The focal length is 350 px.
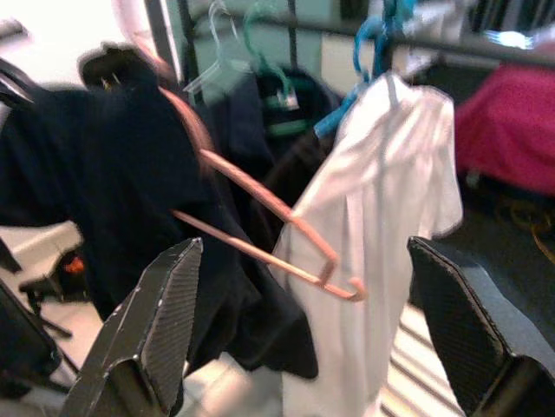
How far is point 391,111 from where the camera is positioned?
352mm

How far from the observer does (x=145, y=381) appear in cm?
6.8

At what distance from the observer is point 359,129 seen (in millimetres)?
338

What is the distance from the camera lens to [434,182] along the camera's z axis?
486 millimetres

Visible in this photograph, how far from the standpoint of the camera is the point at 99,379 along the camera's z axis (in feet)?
0.211

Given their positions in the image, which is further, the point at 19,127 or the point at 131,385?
the point at 19,127

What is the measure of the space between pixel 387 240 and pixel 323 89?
206 millimetres

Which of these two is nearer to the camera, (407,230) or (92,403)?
(92,403)

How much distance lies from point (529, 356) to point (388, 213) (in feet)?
1.209

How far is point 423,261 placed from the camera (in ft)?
0.330

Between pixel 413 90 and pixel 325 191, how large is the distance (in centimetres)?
15.8

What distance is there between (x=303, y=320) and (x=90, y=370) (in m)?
0.359

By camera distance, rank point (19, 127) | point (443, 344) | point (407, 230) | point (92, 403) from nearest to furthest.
point (92, 403)
point (443, 344)
point (19, 127)
point (407, 230)

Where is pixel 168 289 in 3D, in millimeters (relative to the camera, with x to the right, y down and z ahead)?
(-26, 20, 80)

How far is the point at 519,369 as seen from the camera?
0.216ft

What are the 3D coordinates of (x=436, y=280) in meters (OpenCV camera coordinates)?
(0.042, 0.020, 0.093)

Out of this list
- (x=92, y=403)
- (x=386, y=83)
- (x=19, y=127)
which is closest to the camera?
(x=92, y=403)

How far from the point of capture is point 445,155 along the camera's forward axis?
479mm

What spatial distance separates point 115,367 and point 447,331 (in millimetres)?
77

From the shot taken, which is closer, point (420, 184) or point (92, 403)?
point (92, 403)

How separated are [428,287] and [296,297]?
319 mm

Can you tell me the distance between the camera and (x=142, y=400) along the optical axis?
0.070m

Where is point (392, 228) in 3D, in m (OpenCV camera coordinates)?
(0.143, 0.030, 0.441)
